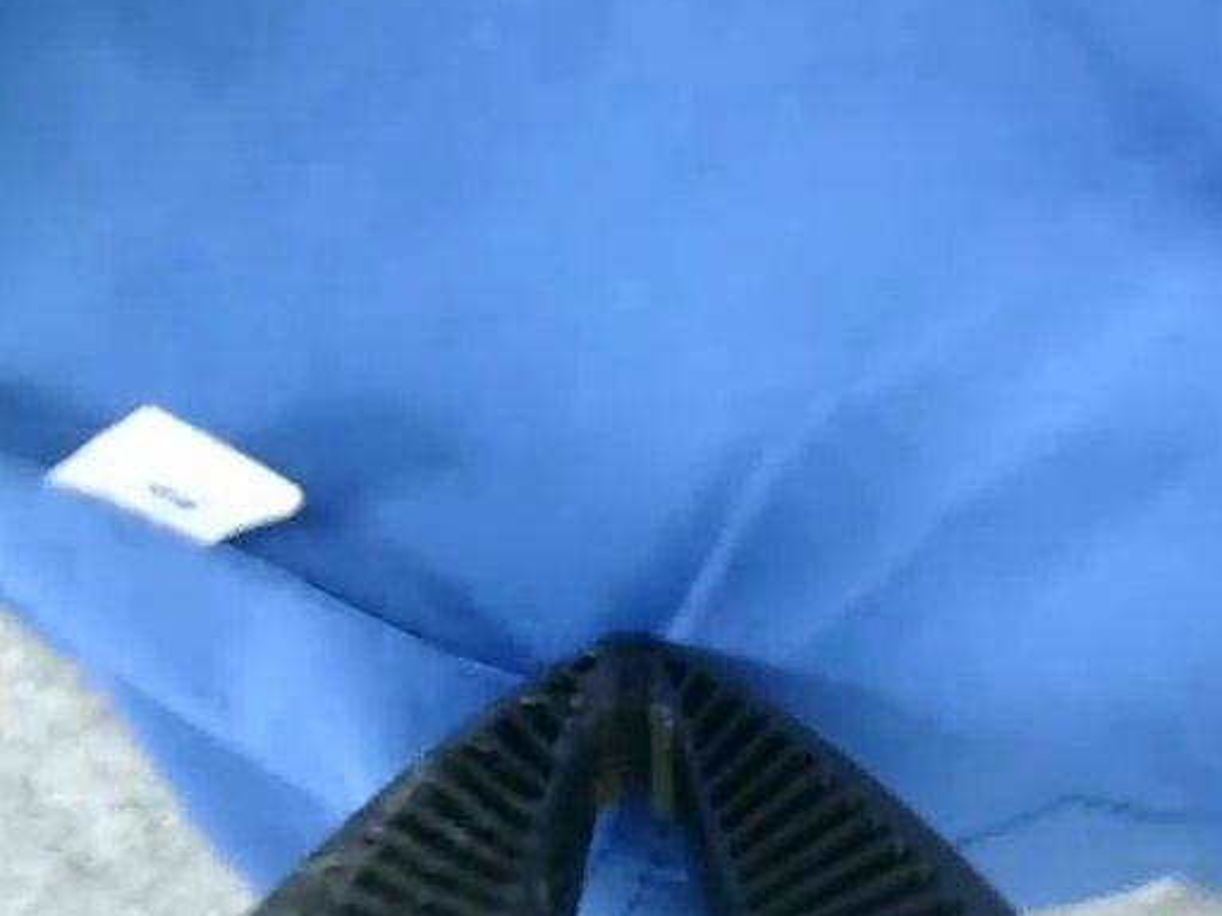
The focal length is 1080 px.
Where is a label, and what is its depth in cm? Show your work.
Position in the image: (173, 477)
Edges: (89, 440), (285, 518)
Size in the image = √((285 - 89)² + (518 - 440)²) = 211 px
Physical size ≈ 2.3 cm
Distance = focal length × physical size / size in the image = 1080 × 2.3 / 211 = 11.8 cm
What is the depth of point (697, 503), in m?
0.127
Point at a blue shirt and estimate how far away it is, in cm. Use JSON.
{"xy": [919, 278], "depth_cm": 11.6}
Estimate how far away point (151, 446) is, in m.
0.126
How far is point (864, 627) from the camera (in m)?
0.130
